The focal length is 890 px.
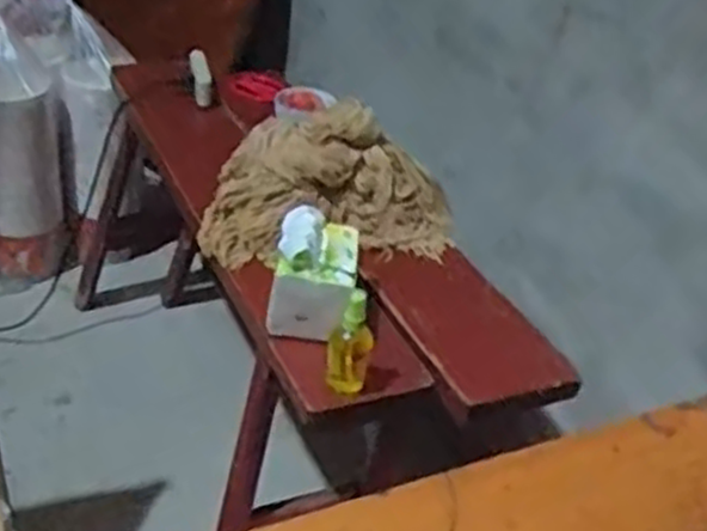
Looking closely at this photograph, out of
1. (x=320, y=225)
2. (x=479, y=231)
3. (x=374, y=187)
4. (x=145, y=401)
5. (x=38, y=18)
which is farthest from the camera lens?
(x=38, y=18)

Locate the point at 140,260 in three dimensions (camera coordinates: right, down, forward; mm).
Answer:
(-481, -12, 1999)

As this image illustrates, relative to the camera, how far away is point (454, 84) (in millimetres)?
1420

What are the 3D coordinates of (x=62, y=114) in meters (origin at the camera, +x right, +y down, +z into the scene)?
(-0.566, -0.294, 1.719)

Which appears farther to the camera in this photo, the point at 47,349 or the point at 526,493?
the point at 47,349

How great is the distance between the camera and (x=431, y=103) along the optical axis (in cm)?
147.1

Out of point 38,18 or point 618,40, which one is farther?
point 38,18

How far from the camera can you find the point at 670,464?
64.1 centimetres

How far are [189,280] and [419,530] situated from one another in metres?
1.326

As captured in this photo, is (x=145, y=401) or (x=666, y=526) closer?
(x=666, y=526)

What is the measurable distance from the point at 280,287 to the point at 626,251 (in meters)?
0.441

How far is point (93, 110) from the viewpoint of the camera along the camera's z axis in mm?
1710

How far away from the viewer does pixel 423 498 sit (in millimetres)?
590

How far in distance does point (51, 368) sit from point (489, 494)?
1.144 meters

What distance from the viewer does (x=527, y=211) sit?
53.27 inches

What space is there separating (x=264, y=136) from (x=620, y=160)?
46.0cm

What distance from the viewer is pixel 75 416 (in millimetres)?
1566

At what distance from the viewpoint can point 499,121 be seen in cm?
136.0

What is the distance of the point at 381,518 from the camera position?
57.1 cm

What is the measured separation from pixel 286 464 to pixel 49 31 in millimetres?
1073

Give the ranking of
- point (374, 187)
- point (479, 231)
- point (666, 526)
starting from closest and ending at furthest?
point (666, 526), point (374, 187), point (479, 231)

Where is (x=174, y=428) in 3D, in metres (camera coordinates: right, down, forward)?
(-0.317, 0.289, 1.576)

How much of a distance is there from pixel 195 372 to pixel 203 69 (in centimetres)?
53.2
